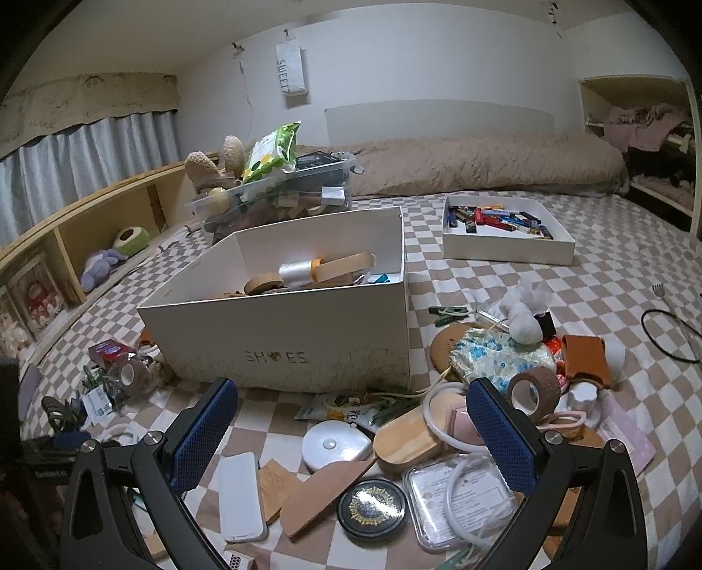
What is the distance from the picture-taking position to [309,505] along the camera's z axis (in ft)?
0.492

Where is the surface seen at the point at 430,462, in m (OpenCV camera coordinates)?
(0.059, 0.123, 0.174)

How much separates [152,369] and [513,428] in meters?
0.379

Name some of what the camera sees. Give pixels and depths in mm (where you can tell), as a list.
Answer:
- checkered bed (592, 281)
- white cardboard shoe box (281, 333): 221 mm

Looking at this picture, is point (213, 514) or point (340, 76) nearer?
point (213, 514)

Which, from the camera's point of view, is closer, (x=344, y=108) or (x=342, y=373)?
(x=342, y=373)

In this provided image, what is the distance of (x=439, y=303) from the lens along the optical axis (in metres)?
0.364

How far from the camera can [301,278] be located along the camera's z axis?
0.444 metres

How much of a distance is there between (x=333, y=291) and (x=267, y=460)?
16.1cm

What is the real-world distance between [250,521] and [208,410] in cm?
13.6

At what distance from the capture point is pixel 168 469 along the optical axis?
5.6 cm

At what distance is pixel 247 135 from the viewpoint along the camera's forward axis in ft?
3.706

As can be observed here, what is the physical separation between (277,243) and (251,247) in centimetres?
5.5

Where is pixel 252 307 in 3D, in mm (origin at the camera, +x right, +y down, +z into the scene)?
(-83, 5, 211)

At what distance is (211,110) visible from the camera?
104.0 cm

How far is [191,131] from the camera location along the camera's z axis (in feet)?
3.627

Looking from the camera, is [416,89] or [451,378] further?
[416,89]

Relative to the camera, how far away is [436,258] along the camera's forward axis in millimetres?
484
